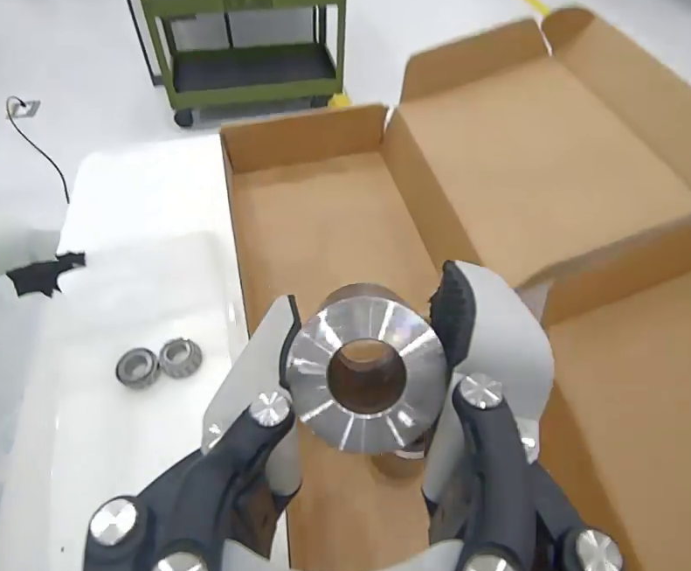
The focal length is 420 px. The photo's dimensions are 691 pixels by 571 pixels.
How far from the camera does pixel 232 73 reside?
62.72 inches

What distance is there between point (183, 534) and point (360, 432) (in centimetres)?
5.0

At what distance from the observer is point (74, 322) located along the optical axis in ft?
1.34

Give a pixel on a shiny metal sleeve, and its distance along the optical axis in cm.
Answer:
[404,345], 10.6 cm

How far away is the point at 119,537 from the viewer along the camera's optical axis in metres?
0.07

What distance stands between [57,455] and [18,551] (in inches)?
2.96

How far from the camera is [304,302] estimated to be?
1.417 feet

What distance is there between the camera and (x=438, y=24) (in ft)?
7.01

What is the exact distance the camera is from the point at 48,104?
1730mm

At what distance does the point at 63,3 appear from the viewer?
92.35 inches

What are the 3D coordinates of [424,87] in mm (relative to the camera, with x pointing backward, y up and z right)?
(-517, 245, 95)

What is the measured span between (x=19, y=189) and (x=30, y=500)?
1.48 meters

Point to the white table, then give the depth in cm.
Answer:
[142,188], 54.7 cm

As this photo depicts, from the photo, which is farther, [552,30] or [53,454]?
[552,30]

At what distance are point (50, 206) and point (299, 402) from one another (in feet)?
5.30

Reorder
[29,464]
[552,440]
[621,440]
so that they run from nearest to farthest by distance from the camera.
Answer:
[621,440] → [552,440] → [29,464]

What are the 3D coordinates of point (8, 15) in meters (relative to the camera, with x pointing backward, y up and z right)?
(-2.273, 1.519, -1.901)

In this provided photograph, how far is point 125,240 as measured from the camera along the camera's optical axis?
494 millimetres

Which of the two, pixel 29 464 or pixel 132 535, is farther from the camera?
pixel 29 464
